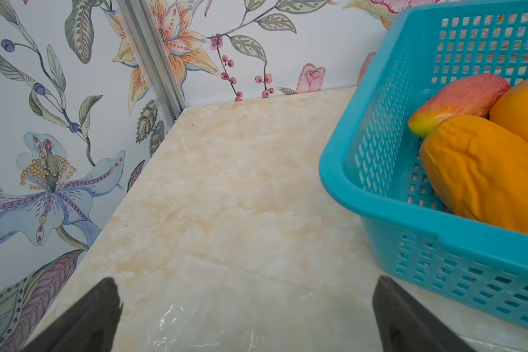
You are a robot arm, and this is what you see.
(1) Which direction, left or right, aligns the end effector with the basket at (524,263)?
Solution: Right.
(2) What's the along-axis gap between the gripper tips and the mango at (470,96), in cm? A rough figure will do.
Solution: 19 centimeters.
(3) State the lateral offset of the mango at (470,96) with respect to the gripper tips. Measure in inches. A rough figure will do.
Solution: 9 inches right.
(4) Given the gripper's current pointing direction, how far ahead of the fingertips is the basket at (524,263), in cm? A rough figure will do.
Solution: 1 centimeter.
